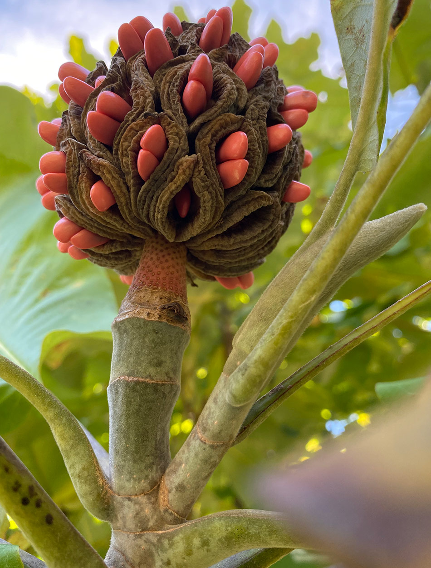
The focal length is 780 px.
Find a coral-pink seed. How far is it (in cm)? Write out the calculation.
Pixel: (156, 50)
Endpoints: (152, 76), (156, 27)
Span in pixels = sqrt((156 - 152)**2 + (76 - 27)**2) = 49 px
Real span ~ 1.3 cm
Distance from the camera = focal length * real span / span in pixels = 780 * 1.3 / 49 = 20.7 cm
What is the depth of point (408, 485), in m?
0.117
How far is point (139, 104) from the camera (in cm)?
19.5
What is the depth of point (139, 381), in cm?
18.9
